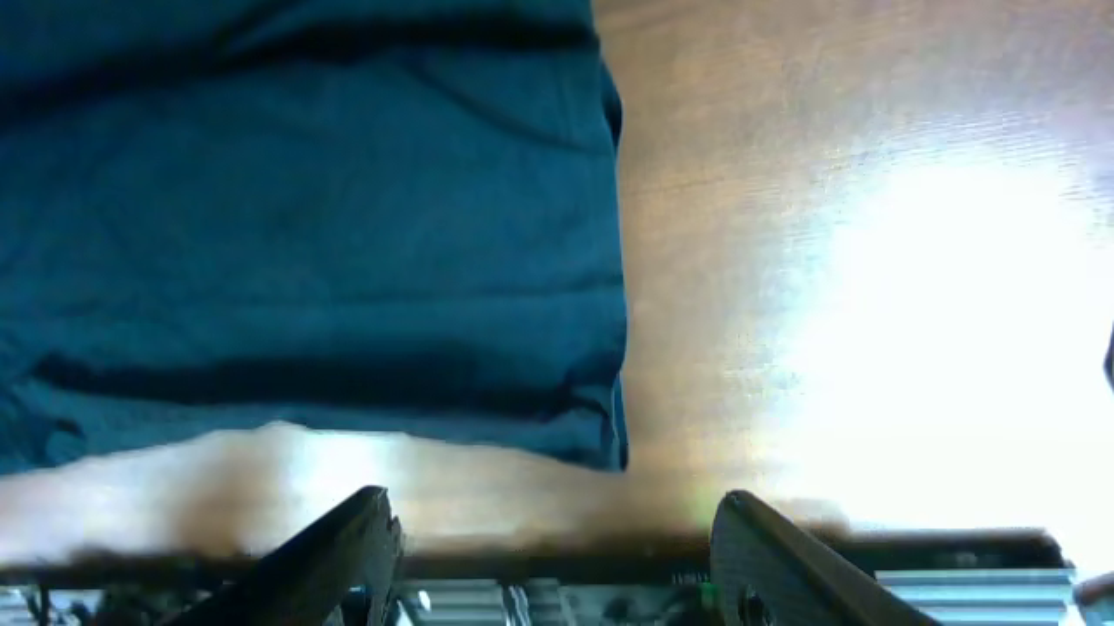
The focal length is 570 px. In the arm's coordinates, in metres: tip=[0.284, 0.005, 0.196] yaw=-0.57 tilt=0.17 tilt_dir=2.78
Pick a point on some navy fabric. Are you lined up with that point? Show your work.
Navy fabric: at (310, 207)
Where the gripper would land: (623, 196)
Error right in the picture ~ -0.164 m
Error up in the picture ~ -0.010 m
Picture right, in the arm's axes = (cos(yaw), sin(yaw)) = (cos(-0.57), sin(-0.57)) = (0.842, -0.540)
Picture up, in the arm's axes = (-sin(yaw), cos(yaw)) = (0.540, 0.842)
Move = error right * picture right + error up * picture up = -0.164 * (0.842, -0.540) + (-0.010) * (0.540, 0.842) = (-0.143, 0.080) m
Goal = tip + move = (0.284, 0.005) + (-0.143, 0.080) = (0.141, 0.085) m
Distance to move = sqrt((-0.143)**2 + 0.080**2) = 0.164 m
Lined up (within 0.02 m)? 0.164 >= 0.02, so no
